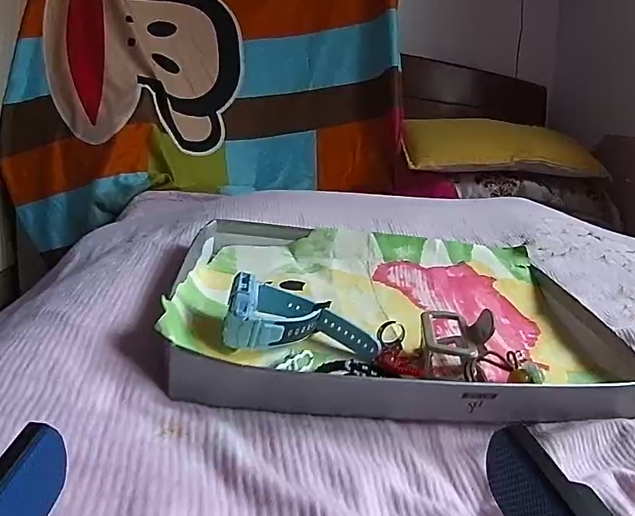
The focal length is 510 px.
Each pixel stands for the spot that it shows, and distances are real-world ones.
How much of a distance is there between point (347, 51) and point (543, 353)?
4.787ft

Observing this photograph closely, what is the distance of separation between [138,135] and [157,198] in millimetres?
230

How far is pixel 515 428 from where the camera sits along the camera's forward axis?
0.343ft

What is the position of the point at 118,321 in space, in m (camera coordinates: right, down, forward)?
(-0.131, 0.041, 0.314)

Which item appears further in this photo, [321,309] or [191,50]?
[191,50]

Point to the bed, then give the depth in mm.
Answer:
(285,501), 209 mm

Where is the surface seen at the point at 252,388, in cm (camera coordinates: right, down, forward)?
(-3.6, 7.2, 27.2)

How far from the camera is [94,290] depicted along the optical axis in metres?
0.347

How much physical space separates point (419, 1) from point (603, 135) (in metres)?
0.853

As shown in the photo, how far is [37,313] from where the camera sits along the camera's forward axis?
0.303 meters

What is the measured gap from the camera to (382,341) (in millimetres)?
370

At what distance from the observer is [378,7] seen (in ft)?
5.240

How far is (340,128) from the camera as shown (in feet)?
5.332

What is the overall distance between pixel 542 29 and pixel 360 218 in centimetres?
174.2

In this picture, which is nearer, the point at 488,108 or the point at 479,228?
the point at 479,228

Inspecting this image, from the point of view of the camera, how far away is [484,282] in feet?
1.646

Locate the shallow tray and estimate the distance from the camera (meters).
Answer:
(400, 398), 0.282 meters

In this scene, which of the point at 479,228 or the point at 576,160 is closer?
the point at 479,228

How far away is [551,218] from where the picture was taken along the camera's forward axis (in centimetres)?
71.3

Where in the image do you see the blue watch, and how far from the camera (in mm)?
(277, 322), 325 mm
